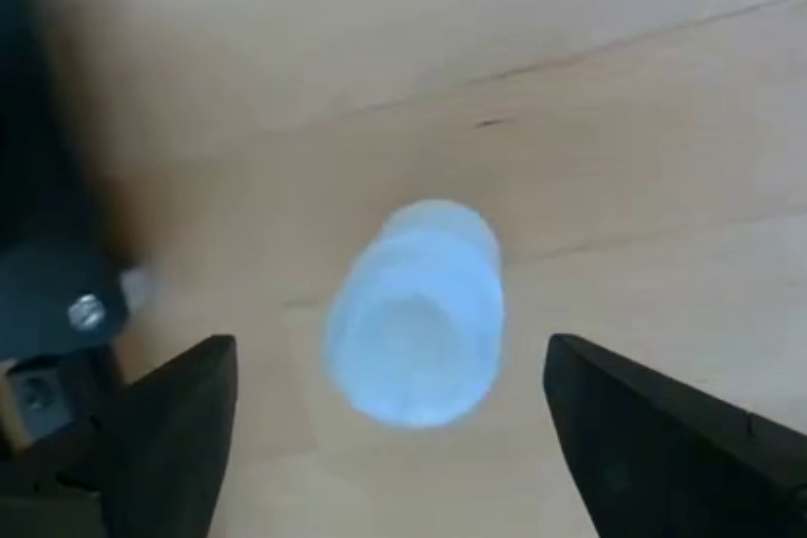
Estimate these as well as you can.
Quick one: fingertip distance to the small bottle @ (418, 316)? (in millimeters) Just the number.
11

